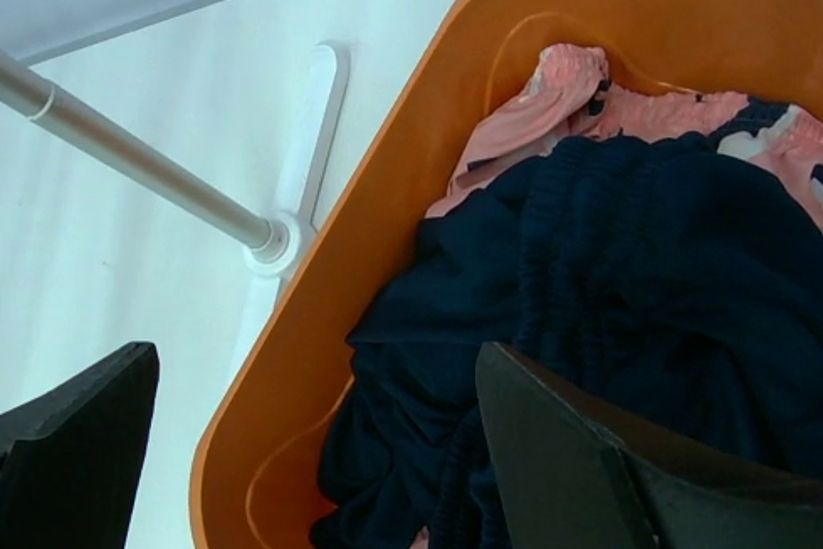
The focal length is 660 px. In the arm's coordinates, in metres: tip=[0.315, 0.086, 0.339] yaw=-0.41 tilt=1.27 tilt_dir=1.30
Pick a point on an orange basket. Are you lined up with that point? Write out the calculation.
Orange basket: at (697, 19)
Going straight down, the gripper lands at: (536, 464)
Offset right in the image ~ 0.127 m
Offset up in the image ~ 0.207 m
Image right, in the arm's axes = (cos(yaw), sin(yaw)) = (cos(-0.41), sin(-0.41)) = (0.917, -0.399)
Image up, in the arm's axes = (-sin(yaw), cos(yaw)) = (0.399, 0.917)
Move = offset right * image right + offset up * image up = 0.127 * (0.917, -0.399) + 0.207 * (0.399, 0.917) = (0.199, 0.139) m
Target = tip + move = (0.315, 0.086) + (0.199, 0.139) = (0.514, 0.225) m
Length of the move = sqrt(0.199**2 + 0.139**2) = 0.243 m
Lined up (within 0.02 m)? 0.243 >= 0.02, so no
